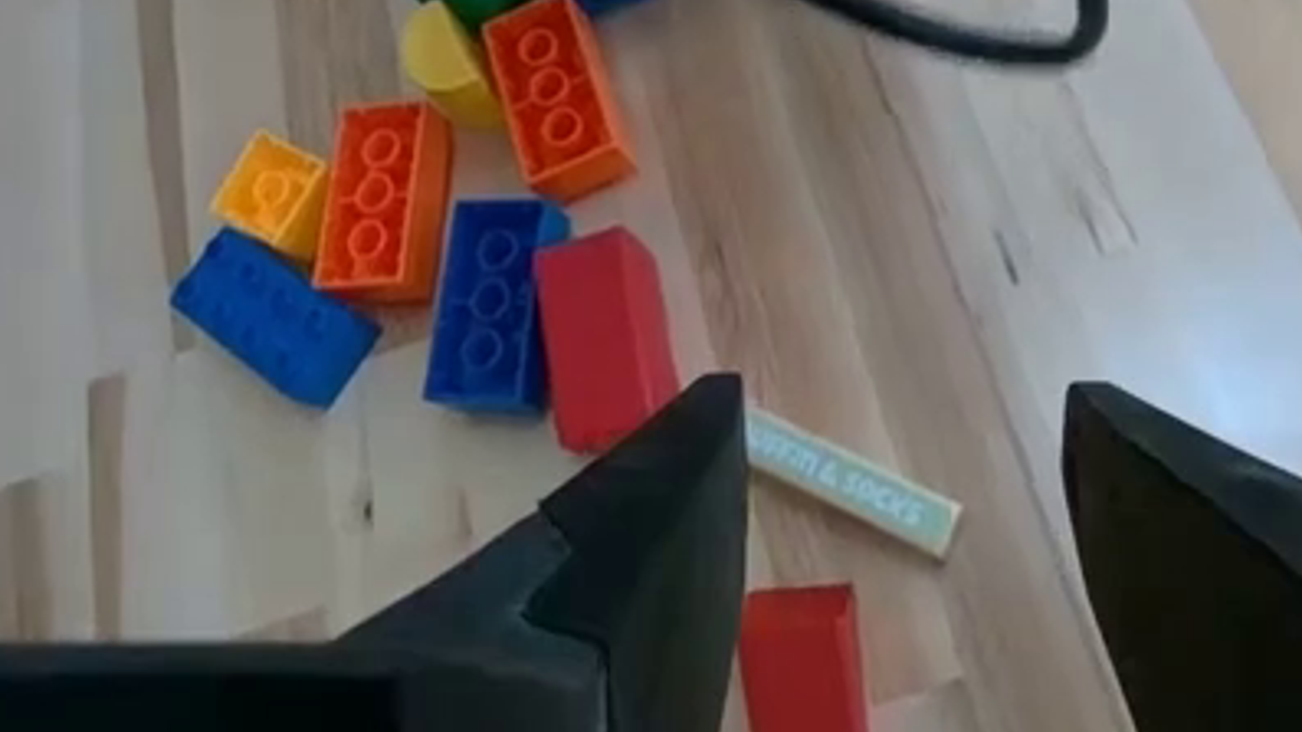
Operator: If a curtain were drawn across the photo starting from the left edge, would the blue brick at pixel x=273, y=320 be hidden before the centre is? Return JSON.
Robot: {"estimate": "yes"}
Operator: Compared with the red block at pixel x=805, y=690, which side edge of the frame is the blue brick at pixel x=273, y=320 farther from, left or right? Return JSON.
Robot: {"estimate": "right"}
Operator: Which way, rightward or leftward in the camera's view, must the yellow block at pixel x=441, y=57 be slid to knock into the red block at pixel x=805, y=690? Return JSON.
Robot: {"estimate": "rightward"}
